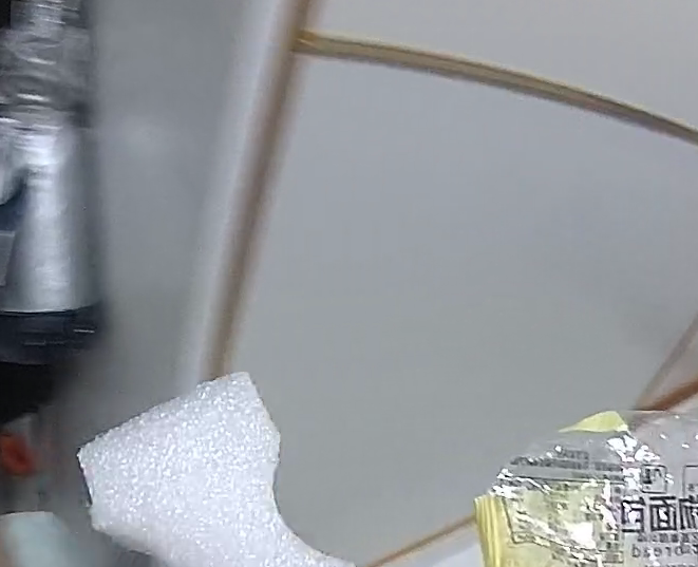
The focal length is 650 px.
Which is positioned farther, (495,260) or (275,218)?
(495,260)

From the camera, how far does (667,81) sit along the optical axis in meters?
0.434

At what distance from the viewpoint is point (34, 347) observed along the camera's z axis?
389 mm

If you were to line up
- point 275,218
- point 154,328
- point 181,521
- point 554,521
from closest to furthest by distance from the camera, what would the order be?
point 181,521 < point 554,521 < point 275,218 < point 154,328

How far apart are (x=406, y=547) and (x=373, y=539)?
9.9 cm

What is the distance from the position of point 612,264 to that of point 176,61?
430 millimetres

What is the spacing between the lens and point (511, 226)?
1.402 feet

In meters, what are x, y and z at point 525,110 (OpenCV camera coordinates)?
(0.102, -0.104, 0.363)

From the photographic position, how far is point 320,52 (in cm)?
26.4

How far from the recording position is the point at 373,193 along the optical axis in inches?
13.18

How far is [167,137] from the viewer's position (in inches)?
11.68

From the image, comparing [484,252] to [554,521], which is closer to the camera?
[554,521]

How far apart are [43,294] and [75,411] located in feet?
0.624

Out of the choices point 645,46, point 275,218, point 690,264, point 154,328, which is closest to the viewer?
point 275,218

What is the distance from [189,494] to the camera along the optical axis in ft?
0.337

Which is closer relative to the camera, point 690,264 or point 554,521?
point 554,521

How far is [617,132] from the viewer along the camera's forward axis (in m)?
0.435

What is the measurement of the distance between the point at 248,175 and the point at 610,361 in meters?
0.590

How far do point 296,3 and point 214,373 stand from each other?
0.644 ft

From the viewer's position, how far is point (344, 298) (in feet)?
1.220

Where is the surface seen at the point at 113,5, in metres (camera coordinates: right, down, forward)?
(-0.123, -0.162, 0.325)

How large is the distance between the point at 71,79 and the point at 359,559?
54.6cm

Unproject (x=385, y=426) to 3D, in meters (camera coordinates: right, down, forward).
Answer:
(0.029, 0.109, 0.494)
